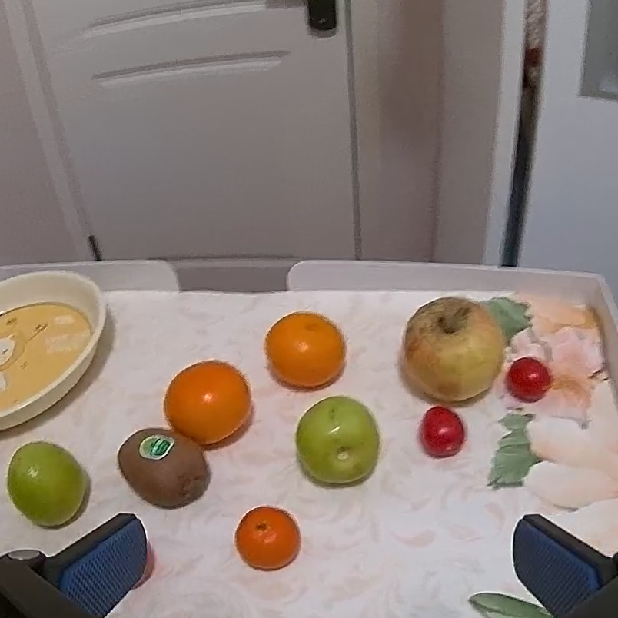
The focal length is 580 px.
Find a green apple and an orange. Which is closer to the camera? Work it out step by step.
Green apple: pixel (337, 433), depth ≈ 34.3 cm
Orange: pixel (303, 343), depth ≈ 40.7 cm
Compare the depths: 34.3 < 40.7
Answer: green apple
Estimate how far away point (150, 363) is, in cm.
46.1
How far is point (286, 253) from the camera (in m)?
1.511
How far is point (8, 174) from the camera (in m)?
1.187
